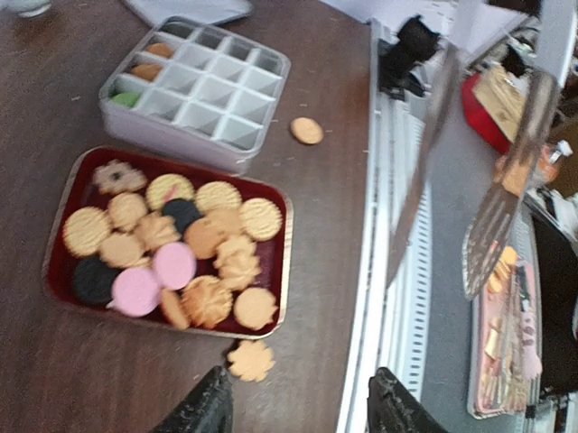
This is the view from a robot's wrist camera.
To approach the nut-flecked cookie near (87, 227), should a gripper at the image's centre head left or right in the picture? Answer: left
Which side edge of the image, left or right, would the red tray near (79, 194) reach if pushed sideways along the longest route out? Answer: right
